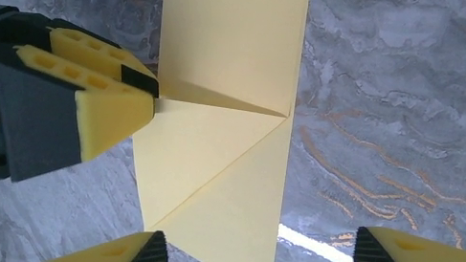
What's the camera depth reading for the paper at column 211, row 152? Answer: Looks like 20.1 centimeters.
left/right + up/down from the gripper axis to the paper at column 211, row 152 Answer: The gripper should go 2.5 centimeters left and 3.7 centimeters down.
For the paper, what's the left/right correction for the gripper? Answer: Maybe 2.5 centimeters left.
